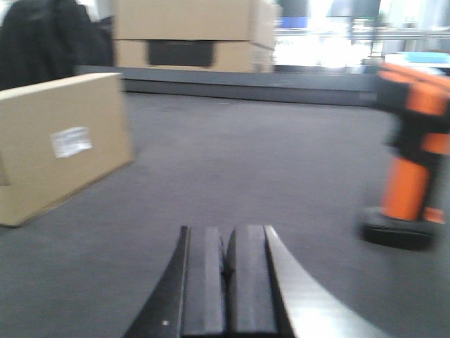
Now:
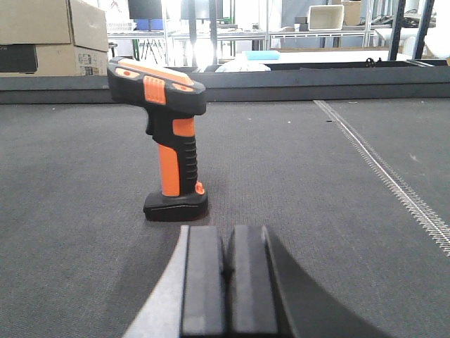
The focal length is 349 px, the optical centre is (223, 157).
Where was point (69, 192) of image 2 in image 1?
[264, 191]
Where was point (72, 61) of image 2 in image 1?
[245, 58]
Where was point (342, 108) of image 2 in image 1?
out of view
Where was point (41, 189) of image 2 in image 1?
[238, 184]
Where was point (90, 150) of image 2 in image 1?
[271, 149]
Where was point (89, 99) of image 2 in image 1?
[256, 96]
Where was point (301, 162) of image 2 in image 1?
out of view
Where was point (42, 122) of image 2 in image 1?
[218, 115]
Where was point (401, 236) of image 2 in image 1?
out of view
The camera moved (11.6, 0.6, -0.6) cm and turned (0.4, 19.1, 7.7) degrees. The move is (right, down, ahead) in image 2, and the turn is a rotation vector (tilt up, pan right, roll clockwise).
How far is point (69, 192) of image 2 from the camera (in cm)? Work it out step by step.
In image 1: (264, 191)
Lens distortion: small
Corrected for the turn = (264, 191) rotated by (-0.4, -19.1, -7.7) degrees = (151, 196)
Parallax in x = 151 - 69 = 82 px
Pixels from centre = 151 - 223 = -72 px
Depth = (focal length * move right - pixels from centre * move ahead) / parallax = (349 * 11.6 - (-72) * (-0.6)) / 82 = (4048.4 - 43.2) / 82 = 4005.2 / 82 = 48.8 cm
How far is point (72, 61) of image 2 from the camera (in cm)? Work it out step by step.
In image 1: (245, 58)
Lens distortion: small
Corrected for the turn = (245, 58) rotated by (-0.4, -19.1, -7.7) degrees = (112, 62)
Parallax in x = 112 - 72 = 40 px
Pixels from centre = 112 - 223 = -111 px
Depth = (focal length * move right - pixels from centre * move ahead) / parallax = (349 * 11.6 - (-111) * (-0.6)) / 40 = (4048.4 - 66.6) / 40 = 3981.8 / 40 = 99.5 cm
